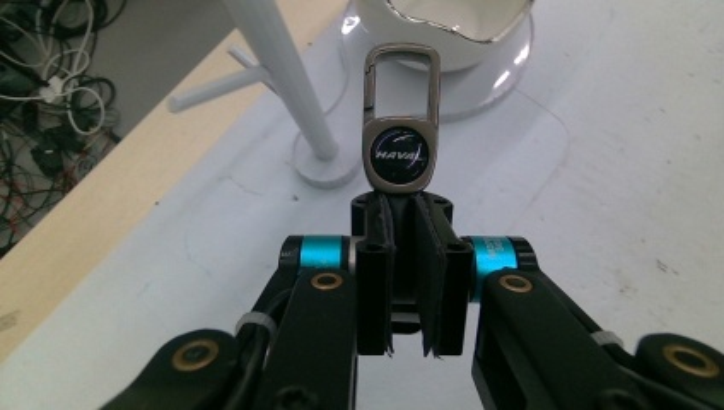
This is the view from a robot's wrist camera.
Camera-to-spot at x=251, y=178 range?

Roughly 31.7 cm

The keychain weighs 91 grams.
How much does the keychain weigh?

The keychain weighs 91 grams.

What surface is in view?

A white tabletop with a wooden edge

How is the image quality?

Slightly soft and grainy, but clear enough

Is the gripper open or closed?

The gripper is nearly closed, with a narrow gap between its jaws.

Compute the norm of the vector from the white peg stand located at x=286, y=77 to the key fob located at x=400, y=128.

Roughly 12.6 cm

